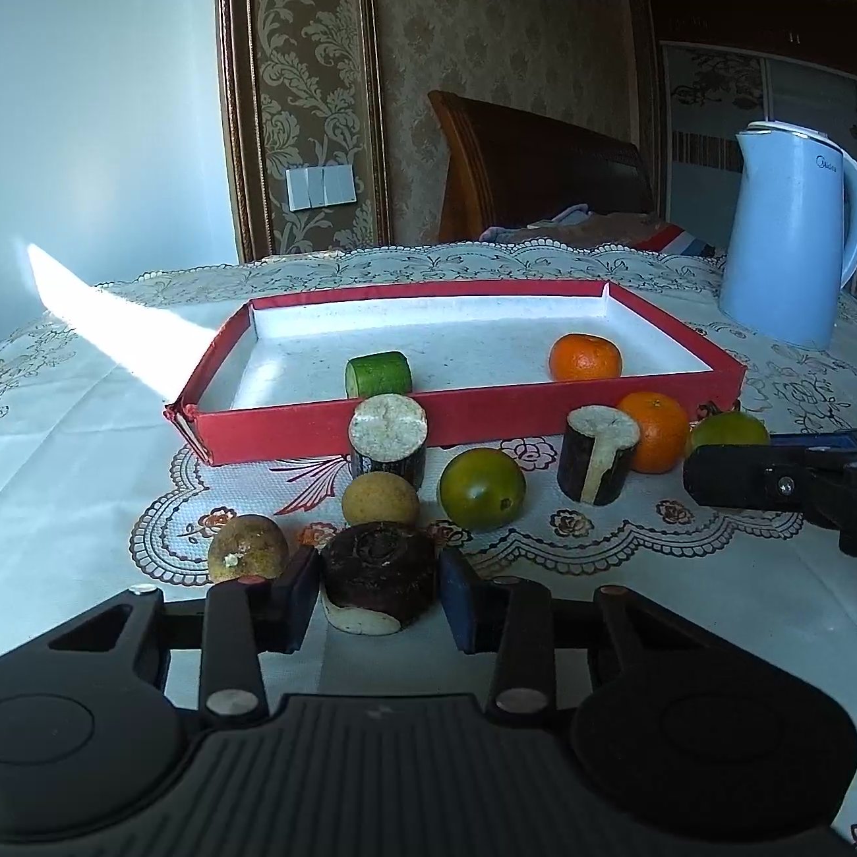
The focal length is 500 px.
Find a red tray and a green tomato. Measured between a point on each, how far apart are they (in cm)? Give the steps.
Red tray: at (318, 432), depth ≈ 22.7 cm
Green tomato: at (481, 490), depth ≈ 18.1 cm
Offset across the image ≈ 6.9 cm
Depth offset = 22.7 − 18.1 = 4.6 cm
Total distance = √(offset across the image² + depth offset²) = √(6.9² + 4.6²) = 8.3 cm
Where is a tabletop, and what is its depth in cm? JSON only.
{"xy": [22, 462], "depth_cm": 25.1}
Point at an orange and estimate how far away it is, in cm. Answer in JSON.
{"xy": [585, 358], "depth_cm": 26.0}
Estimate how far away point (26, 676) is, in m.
0.055
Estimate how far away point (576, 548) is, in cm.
17.9
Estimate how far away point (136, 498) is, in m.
0.217
